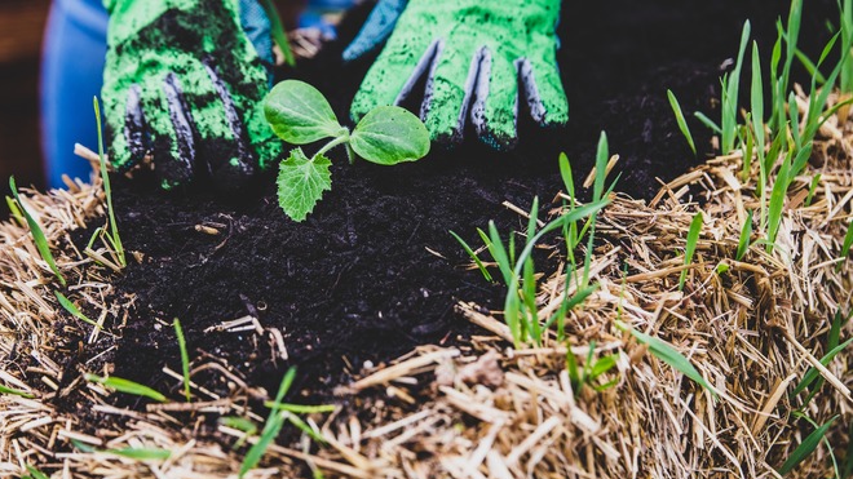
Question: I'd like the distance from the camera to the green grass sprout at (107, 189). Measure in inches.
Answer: 17.0 in

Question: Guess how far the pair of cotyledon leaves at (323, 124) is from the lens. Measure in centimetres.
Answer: 45.5 cm

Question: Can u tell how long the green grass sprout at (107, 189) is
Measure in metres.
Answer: 0.088 m

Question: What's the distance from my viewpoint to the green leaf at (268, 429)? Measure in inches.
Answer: 13.5 in

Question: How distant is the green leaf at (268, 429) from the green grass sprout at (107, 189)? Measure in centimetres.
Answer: 16.3 cm

